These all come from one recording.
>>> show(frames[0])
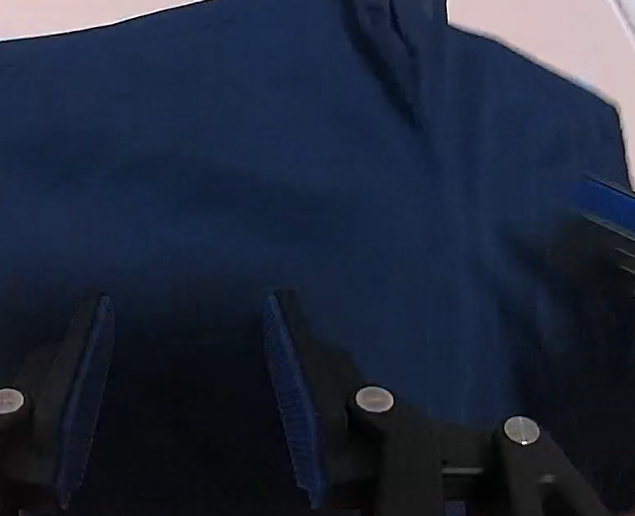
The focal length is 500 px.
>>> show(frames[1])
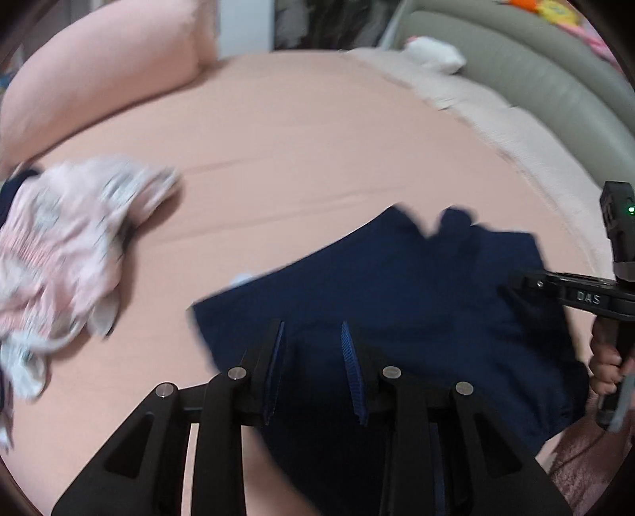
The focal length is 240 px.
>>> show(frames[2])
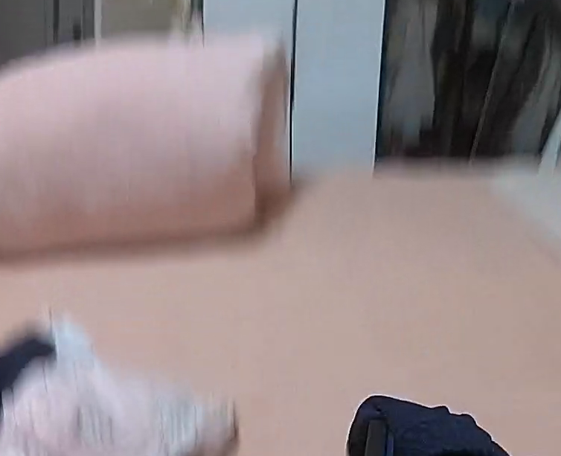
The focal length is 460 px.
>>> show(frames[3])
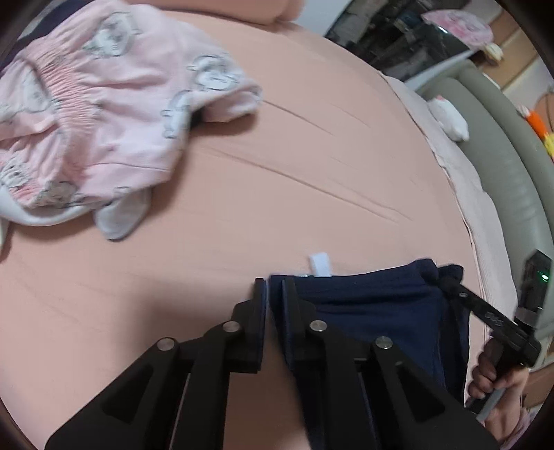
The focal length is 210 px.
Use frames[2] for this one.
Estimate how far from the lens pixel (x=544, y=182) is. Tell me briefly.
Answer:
Approximately 45.4 in.
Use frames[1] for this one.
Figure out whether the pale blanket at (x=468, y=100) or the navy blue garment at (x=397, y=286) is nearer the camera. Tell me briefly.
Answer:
It looks like the navy blue garment is nearer.
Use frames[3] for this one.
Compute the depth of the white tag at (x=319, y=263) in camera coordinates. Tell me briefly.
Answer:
Around 5.7 in.
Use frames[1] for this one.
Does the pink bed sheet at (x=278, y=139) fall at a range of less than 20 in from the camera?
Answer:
Yes.
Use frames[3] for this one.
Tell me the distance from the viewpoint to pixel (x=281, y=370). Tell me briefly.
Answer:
4.2 in.
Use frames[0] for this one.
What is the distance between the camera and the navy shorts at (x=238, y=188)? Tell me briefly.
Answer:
6.3 in from the camera.
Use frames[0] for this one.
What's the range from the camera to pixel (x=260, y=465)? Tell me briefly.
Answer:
I'd estimate 5.9 in.
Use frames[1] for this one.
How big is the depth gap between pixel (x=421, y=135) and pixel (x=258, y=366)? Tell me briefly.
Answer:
Something like 10.0 in.
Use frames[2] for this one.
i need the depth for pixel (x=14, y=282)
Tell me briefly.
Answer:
Its depth is about 34.9 in.
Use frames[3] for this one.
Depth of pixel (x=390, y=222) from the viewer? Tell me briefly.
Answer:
That's 8.2 in.
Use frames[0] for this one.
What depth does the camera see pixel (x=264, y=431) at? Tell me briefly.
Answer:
5.9 in or so.
